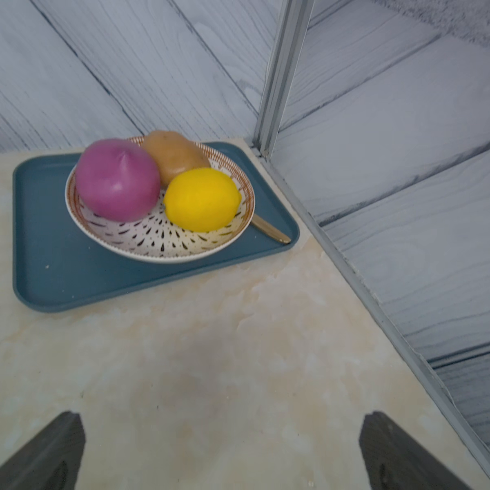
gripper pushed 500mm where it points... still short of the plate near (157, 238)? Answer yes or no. no
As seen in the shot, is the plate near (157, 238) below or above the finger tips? above
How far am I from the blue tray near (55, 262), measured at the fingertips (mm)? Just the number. 242
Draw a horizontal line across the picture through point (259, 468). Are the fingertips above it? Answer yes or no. yes
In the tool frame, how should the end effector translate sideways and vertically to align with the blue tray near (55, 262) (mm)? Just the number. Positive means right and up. -170, -37
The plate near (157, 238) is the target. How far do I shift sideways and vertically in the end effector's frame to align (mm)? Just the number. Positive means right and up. -79, -27
